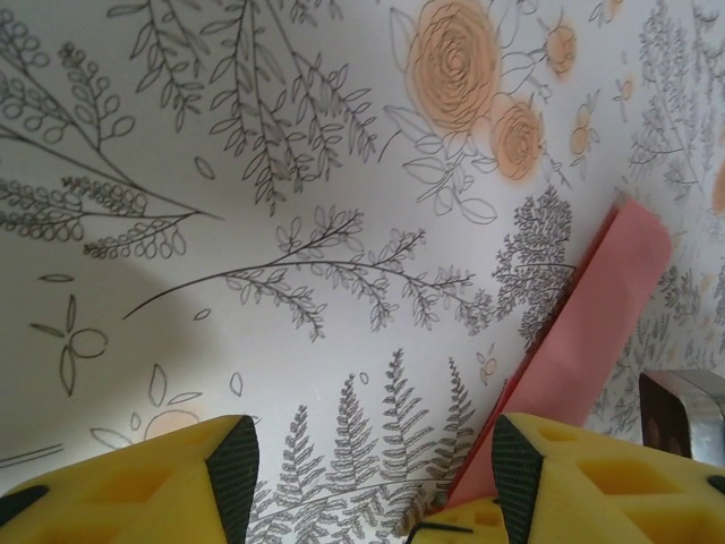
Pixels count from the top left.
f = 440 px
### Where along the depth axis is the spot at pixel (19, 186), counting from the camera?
About 8 centimeters

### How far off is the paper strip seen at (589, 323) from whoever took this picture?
About 22 centimeters

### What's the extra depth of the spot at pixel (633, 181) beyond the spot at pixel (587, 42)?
About 5 centimeters

